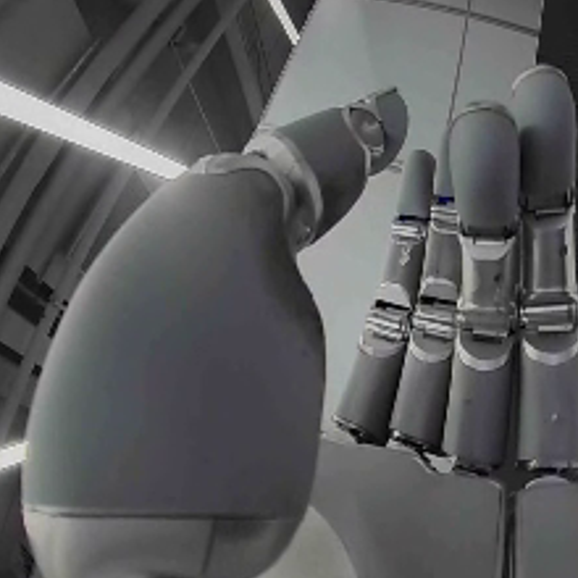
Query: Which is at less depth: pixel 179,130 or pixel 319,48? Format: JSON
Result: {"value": "pixel 319,48"}
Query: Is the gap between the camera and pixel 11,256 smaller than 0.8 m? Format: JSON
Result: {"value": false}
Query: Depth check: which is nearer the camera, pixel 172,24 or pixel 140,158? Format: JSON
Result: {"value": "pixel 140,158"}
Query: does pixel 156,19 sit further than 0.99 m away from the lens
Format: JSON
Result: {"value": true}
